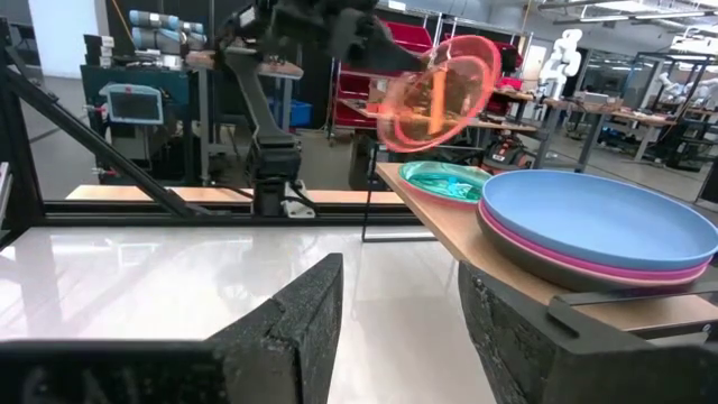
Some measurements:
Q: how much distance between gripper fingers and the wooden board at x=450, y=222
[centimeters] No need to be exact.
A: 31 cm
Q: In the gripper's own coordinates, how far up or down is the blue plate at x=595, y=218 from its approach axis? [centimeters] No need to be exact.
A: down 9 cm
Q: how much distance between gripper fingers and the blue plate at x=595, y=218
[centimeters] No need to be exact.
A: 35 cm
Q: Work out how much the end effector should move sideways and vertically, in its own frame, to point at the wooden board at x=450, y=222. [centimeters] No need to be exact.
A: right 9 cm and down 11 cm
